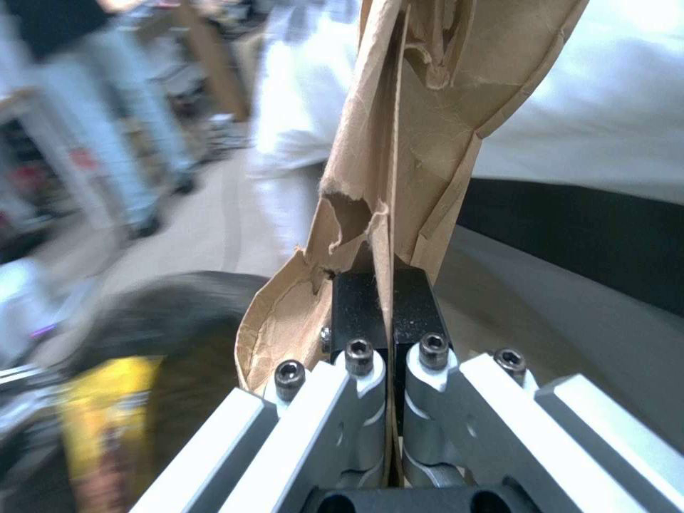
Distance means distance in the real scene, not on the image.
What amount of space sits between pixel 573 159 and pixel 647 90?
7.9 centimetres

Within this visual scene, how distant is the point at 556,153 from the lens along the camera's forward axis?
33.8 centimetres

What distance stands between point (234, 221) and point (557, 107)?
57.73 inches

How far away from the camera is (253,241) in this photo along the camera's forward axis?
4.627 feet

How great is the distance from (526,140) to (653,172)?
0.107 metres

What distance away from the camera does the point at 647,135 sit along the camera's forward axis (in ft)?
0.869

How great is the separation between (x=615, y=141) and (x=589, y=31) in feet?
0.232

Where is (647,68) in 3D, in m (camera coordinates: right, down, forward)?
(0.220, -0.103, 0.248)

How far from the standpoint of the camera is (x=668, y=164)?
26.7 centimetres

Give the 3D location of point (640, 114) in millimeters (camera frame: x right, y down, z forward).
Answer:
(227, -82, 261)

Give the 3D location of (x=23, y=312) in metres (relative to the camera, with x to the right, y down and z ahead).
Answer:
(-1.349, 0.175, 1.438)

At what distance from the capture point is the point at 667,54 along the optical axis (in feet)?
0.778

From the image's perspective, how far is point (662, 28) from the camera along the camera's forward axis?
23.7 cm

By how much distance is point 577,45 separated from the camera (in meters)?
0.285

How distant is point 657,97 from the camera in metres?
0.248

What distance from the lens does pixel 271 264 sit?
4.090 ft
